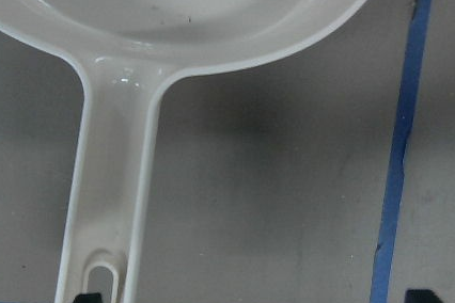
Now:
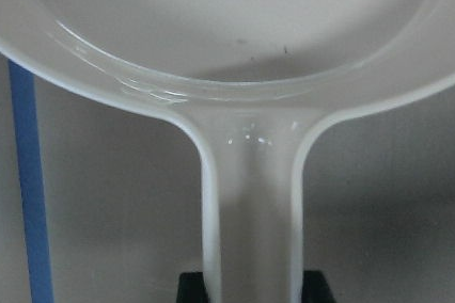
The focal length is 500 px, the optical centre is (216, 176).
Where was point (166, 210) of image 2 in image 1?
[72, 116]
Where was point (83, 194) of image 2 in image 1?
[5, 96]
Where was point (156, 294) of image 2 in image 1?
[62, 186]
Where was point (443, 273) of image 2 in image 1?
[300, 192]
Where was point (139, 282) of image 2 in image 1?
[48, 174]
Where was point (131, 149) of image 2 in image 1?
[46, 62]
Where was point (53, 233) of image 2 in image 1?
out of view
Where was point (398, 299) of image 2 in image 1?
[262, 209]
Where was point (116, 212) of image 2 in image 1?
[32, 114]
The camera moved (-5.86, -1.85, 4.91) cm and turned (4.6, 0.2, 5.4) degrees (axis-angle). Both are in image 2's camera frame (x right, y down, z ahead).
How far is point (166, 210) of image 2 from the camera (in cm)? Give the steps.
In image 1: (72, 116)
Lens distortion: small
Corrected for the turn = (72, 116) rotated by (-4.6, -0.2, -5.4) degrees = (68, 170)
Parallax in x = 68 - 166 = -98 px
Pixels from centre = 68 - 216 = -148 px
Depth = (focal length * move right - pixels from centre * move ahead) / parallax = (500 * (-5.86) - (-148) * 4.91) / (-98) = (-2930 - (-726.68)) / (-98) = -2203.32 / (-98) = 22.5 cm
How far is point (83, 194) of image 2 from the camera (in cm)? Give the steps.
In image 1: (5, 96)
Lens distortion: small
Corrected for the turn = (5, 96) rotated by (-4.6, -0.2, -5.4) degrees = (0, 157)
Parallax in x = 0 - 83 = -83 px
Pixels from centre = 0 - 216 = -216 px
Depth = (focal length * move right - pixels from centre * move ahead) / parallax = (500 * (-5.86) - (-216) * 4.91) / (-83) = (-2930 - (-1060.56)) / (-83) = -1869.44 / (-83) = 22.5 cm
